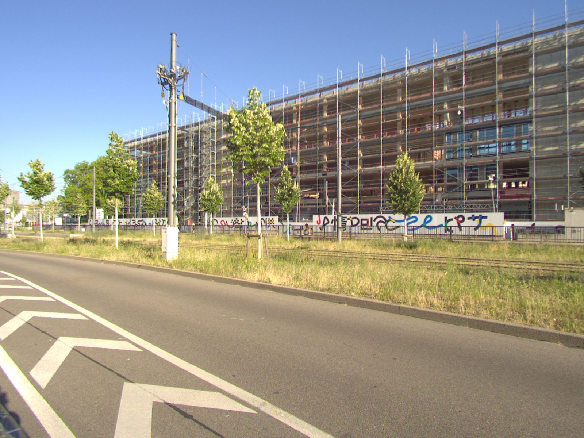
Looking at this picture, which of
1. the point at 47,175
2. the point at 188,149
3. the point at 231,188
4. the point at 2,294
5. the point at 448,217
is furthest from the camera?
the point at 188,149

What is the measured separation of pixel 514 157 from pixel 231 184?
41.7m

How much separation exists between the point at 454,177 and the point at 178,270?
39220 mm

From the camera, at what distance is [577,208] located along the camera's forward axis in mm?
36104

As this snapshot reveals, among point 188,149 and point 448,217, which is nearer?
point 448,217

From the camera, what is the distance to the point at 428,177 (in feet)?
169

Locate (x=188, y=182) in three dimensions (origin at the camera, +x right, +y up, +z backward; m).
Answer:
(-20.38, 6.95, -70.23)

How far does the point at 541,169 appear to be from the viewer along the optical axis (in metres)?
37.7

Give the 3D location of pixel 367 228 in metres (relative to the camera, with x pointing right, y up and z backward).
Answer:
(8.28, -1.05, -40.88)

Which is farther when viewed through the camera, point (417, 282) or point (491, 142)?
point (491, 142)

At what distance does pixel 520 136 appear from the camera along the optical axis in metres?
38.6

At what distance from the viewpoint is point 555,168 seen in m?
37.1

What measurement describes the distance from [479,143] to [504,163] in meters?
4.06

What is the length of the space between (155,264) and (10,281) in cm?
398

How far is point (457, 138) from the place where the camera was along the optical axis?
42197 millimetres

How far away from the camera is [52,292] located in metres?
7.82

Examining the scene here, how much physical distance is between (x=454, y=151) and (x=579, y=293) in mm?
38777

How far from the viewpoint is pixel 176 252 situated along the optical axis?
12.8 meters

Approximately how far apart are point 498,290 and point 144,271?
9605mm

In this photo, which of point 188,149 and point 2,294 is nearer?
point 2,294

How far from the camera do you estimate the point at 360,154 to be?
49.4 meters

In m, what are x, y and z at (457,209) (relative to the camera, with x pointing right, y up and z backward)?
(17.87, 1.03, -40.54)

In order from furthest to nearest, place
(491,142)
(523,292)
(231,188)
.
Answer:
(231,188)
(491,142)
(523,292)
